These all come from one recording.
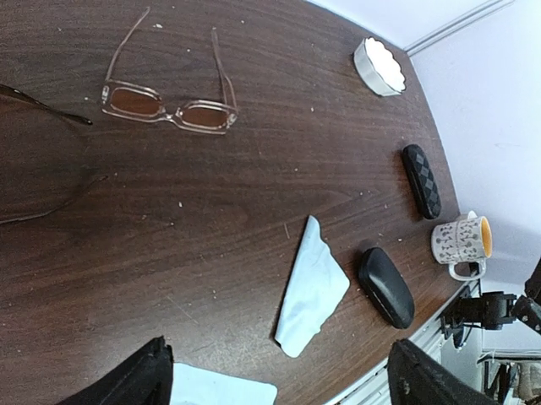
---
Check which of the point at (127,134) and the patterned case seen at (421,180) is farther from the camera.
the patterned case seen at (421,180)

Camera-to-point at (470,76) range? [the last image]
64.7 centimeters

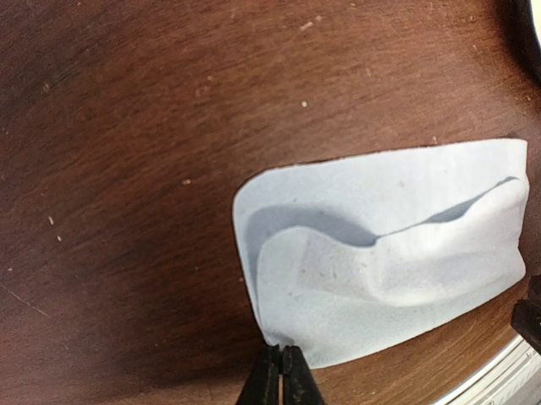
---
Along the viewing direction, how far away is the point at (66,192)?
6.4 centimeters

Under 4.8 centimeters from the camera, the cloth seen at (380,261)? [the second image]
no

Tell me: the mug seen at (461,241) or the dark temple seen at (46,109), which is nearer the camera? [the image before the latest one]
the dark temple

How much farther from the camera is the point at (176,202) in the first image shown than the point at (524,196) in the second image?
16.8 centimeters

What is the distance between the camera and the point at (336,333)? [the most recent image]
9.5 centimeters

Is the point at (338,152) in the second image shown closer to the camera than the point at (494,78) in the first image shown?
yes

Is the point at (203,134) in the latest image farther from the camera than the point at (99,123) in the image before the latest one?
no

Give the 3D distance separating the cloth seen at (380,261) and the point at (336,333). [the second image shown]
3.1 centimeters

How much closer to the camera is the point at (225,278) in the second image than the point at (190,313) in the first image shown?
17.5 centimeters

